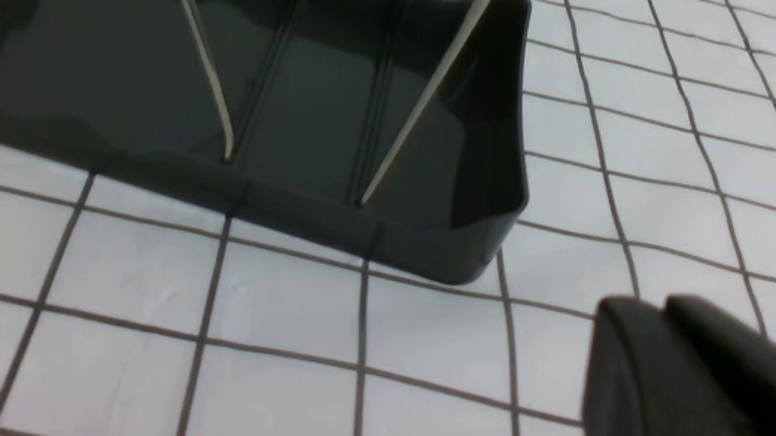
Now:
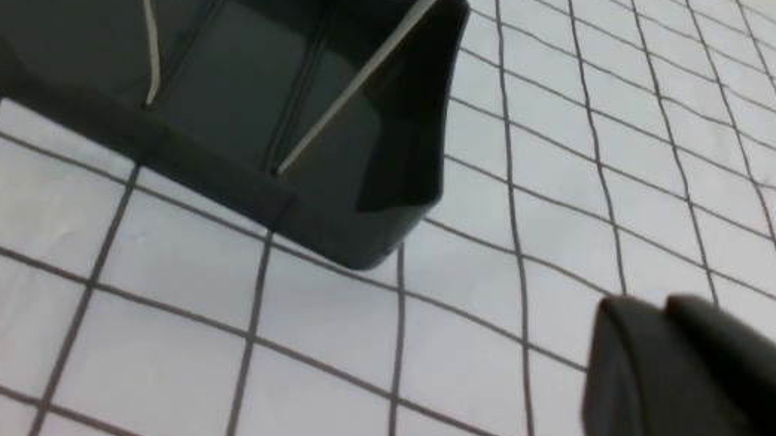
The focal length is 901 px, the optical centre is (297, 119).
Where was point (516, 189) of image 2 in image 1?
[611, 175]
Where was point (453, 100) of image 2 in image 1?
[532, 96]
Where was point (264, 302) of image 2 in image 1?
[370, 332]
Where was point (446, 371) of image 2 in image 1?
[564, 373]
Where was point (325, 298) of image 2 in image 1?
[430, 318]
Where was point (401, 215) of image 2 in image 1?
[492, 224]
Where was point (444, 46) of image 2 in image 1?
[511, 43]
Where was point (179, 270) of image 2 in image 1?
[282, 313]
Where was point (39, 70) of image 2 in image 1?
[122, 145]
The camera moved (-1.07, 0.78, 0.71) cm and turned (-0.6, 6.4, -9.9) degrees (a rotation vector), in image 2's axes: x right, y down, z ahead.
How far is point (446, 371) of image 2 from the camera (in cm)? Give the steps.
Match in image 1: (564, 373)
Lens distortion: small
Without the rotation = (564, 373) rotated by (0.6, -6.4, 9.9) degrees = (412, 390)
Disparity in x = 412 − 446 = -34 px
Pixels from centre = 412 − 297 = 115 px
Depth = (focal length × move right − pixels from centre × move ahead) / disparity = (901 × (-1.07) − 115 × 0.71) / (-34) = (-964.07 − 81.65) / (-34) = -1045.72 / (-34) = 30.8 cm
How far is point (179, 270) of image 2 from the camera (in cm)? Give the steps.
Match in image 1: (282, 313)
Lens distortion: small
Without the rotation = (282, 313) rotated by (0.6, -6.4, 9.9) degrees = (149, 291)
Disparity in x = 149 − 179 = -30 px
Pixels from centre = 149 − 297 = -148 px
Depth = (focal length × move right − pixels from centre × move ahead) / disparity = (901 × (-1.07) − (-148) × 0.71) / (-30) = (-964.07 − (-105.08)) / (-30) = -858.99 / (-30) = 28.6 cm
